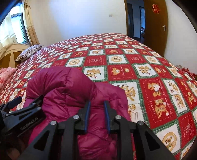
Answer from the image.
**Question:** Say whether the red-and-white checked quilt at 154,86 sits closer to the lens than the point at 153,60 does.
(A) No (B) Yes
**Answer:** B

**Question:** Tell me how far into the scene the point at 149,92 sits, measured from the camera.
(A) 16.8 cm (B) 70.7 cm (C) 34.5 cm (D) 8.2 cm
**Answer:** A

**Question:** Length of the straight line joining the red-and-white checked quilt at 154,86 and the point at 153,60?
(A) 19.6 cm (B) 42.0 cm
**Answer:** A

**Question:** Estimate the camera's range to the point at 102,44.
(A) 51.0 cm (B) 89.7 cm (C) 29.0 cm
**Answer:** A

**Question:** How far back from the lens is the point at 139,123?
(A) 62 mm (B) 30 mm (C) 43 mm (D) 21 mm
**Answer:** A

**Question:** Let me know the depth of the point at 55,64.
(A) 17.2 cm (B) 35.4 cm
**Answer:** B

